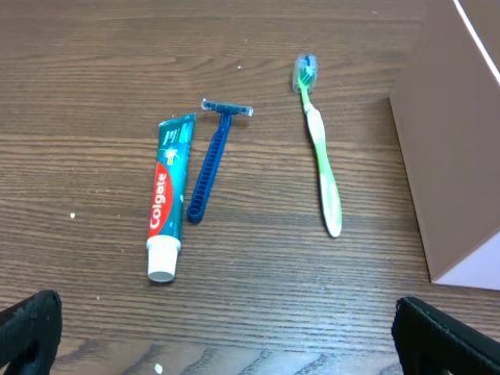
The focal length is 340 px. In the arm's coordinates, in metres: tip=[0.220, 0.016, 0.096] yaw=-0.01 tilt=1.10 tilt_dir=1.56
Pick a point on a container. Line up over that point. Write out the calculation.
Container: at (479, 178)
Where the gripper would land: (228, 371)
Offset right in the image ≈ 0.129 m
Offset up in the image ≈ 0.078 m
Image right, in the arm's axes = (cos(yaw), sin(yaw)) = (cos(-0.01), sin(-0.01)) = (1.000, -0.010)
Image up, in the arm's axes = (-sin(yaw), cos(yaw)) = (0.010, 1.000)
Move = offset right × image right + offset up × image up = 0.129 × (1.000, -0.010) + 0.078 × (0.010, 1.000) = (0.130, 0.077) m
Target = tip + move = (0.220, 0.016) + (0.130, 0.077) = (0.350, 0.093) m
Length of the move = √(0.130² + 0.077²) = 0.151 m
Lined up before moving (within 0.02 m)? 0.151 ≥ 0.02, so no
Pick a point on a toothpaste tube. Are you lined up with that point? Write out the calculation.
Toothpaste tube: at (165, 203)
Where the gripper would land: (228, 371)
Offset right in the image ≈ -0.042 m
Offset up in the image ≈ 0.094 m
Image right, in the arm's axes = (cos(yaw), sin(yaw)) = (cos(-0.01), sin(-0.01)) = (1.000, -0.010)
Image up, in the arm's axes = (-sin(yaw), cos(yaw)) = (0.010, 1.000)
Move = offset right × image right + offset up × image up = -0.042 × (1.000, -0.010) + 0.094 × (0.010, 1.000) = (-0.041, 0.094) m
Target = tip + move = (0.220, 0.016) + (-0.041, 0.094) = (0.179, 0.110) m
Length of the move = √((-0.041)² + 0.094²) = 0.103 m
Lined up (within 0.02 m)? 0.103 ≥ 0.02, so no
